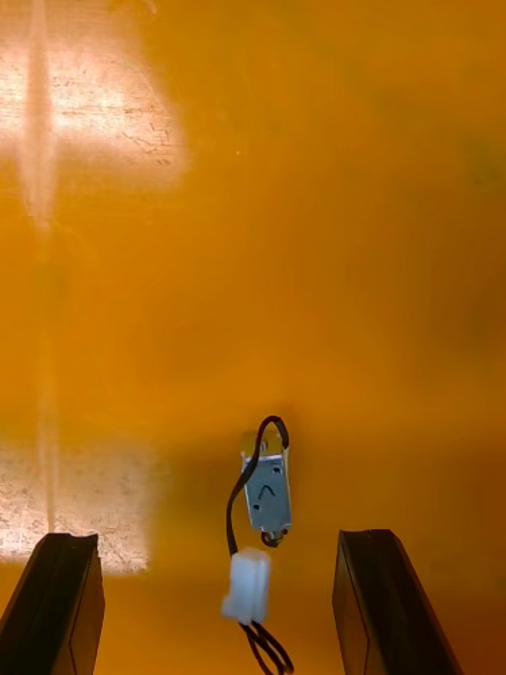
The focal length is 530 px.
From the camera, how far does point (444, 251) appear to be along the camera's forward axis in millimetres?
120

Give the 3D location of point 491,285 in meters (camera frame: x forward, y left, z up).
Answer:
(0.123, -0.054, 0.012)

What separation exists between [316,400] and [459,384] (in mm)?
35

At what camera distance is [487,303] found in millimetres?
124

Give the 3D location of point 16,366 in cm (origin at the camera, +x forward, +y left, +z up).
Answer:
(12.8, 5.8, -0.7)

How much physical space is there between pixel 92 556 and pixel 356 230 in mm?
85

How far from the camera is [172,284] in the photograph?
12.1cm

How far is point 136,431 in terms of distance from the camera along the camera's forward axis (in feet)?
0.440

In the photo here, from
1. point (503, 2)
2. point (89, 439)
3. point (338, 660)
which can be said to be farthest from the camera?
point (338, 660)

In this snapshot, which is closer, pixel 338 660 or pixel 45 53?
pixel 45 53

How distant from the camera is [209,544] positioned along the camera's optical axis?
0.146 meters

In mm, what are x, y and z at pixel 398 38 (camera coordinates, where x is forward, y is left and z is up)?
(105, -30, 61)

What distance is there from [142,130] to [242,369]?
0.059 m

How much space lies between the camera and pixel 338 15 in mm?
103

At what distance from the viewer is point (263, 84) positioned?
0.107 meters

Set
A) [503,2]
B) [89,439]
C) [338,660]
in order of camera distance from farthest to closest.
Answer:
[338,660]
[89,439]
[503,2]

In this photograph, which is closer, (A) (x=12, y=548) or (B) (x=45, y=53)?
(B) (x=45, y=53)

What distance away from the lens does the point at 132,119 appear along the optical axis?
10.9 cm

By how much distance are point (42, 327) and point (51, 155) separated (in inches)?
1.57

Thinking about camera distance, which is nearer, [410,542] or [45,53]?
[45,53]

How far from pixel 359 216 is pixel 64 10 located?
0.247 feet

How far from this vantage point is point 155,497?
141 mm

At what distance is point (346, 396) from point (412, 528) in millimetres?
43
